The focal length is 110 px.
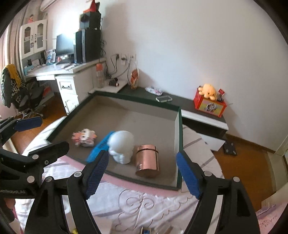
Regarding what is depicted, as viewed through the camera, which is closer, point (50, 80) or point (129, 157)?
point (129, 157)

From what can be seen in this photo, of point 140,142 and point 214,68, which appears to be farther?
point 214,68

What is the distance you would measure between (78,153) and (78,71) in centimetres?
89.8

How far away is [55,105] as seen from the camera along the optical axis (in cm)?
151.8

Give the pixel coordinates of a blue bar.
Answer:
(98, 149)

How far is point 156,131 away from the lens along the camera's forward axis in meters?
0.300

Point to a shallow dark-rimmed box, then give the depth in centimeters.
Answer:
(180, 144), 21.4 centimeters

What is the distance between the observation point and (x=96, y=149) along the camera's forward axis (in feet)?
0.710

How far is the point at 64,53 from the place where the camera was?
981 mm

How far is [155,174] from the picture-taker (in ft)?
0.623

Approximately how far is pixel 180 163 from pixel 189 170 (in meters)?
0.020

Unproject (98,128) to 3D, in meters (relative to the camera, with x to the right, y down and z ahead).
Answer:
(-0.117, 0.014, 0.283)

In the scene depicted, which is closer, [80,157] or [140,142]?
[80,157]

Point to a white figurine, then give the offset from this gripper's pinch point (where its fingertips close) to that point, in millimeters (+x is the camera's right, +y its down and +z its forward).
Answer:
(122, 146), offset (-34, 3, 57)

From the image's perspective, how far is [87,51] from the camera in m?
0.805

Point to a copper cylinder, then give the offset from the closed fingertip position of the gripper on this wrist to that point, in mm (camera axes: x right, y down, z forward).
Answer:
(147, 163), offset (9, 31, 51)

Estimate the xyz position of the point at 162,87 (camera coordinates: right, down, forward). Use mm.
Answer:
(237, -397, 1184)

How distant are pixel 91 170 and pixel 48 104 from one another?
227.1cm

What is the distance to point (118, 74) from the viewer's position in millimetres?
1199

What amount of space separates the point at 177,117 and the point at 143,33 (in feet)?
3.418

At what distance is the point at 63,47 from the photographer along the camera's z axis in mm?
928
